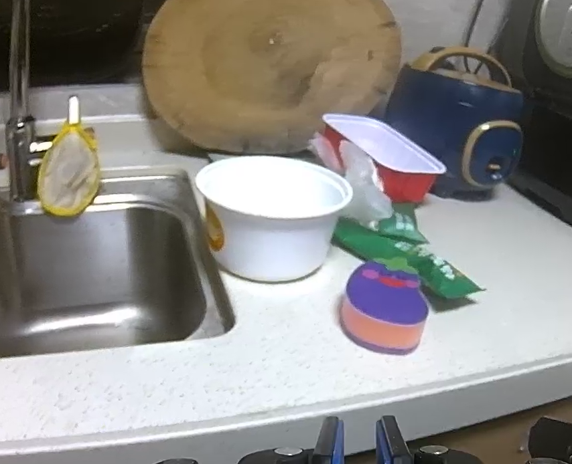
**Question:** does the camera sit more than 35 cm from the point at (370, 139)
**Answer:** yes

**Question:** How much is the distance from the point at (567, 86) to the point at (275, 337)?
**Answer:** 81 cm

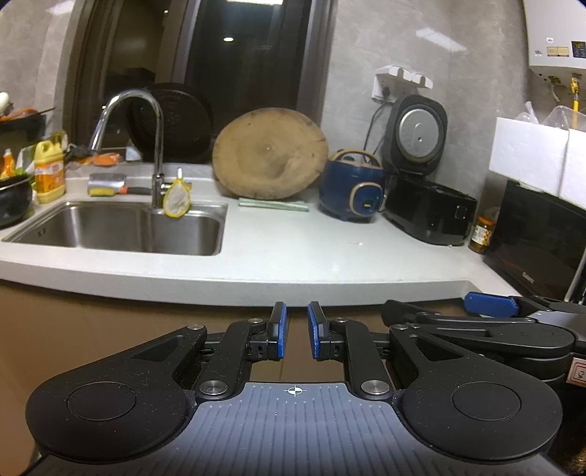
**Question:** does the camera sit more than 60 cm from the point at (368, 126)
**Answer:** yes

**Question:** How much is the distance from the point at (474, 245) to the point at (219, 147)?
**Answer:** 93 cm

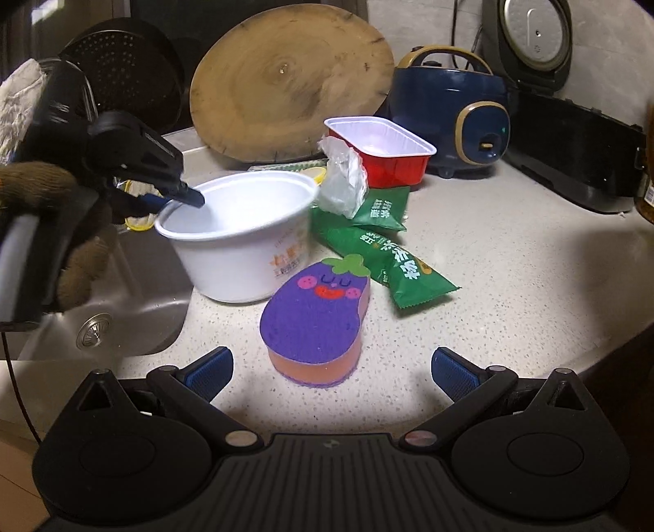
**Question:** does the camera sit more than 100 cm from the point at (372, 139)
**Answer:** no

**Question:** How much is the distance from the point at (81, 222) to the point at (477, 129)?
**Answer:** 48 cm

